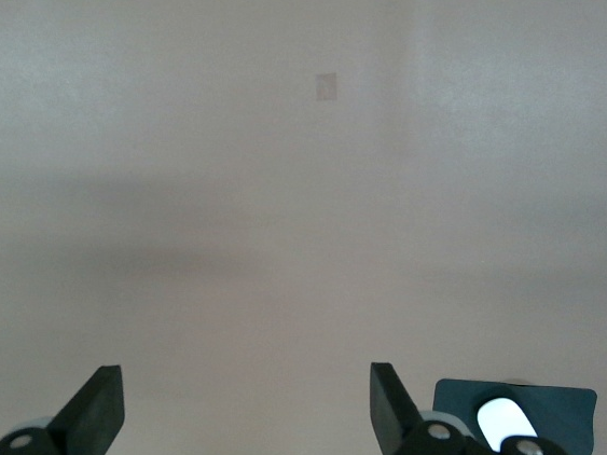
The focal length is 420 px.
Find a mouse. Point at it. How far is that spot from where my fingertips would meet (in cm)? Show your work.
Where the fingertips would meet: at (248, 371), depth ≈ 16.4 cm
Mouse: at (497, 419), depth ≈ 52.5 cm
Ahead = object depth - fingertip depth = 52.5 - 16.4 = 36.1 cm
Right of the fingertips ≈ 29.2 cm
Down from the fingertips ≈ 19.9 cm
Straight-line distance = sqrt(ahead^2 + right^2 + down^2) = sqrt(36.1^2 + 29.2^2 + 19.9^2) = 50.5 cm
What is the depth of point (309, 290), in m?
0.522
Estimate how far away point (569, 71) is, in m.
0.459
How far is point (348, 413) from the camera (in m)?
0.552
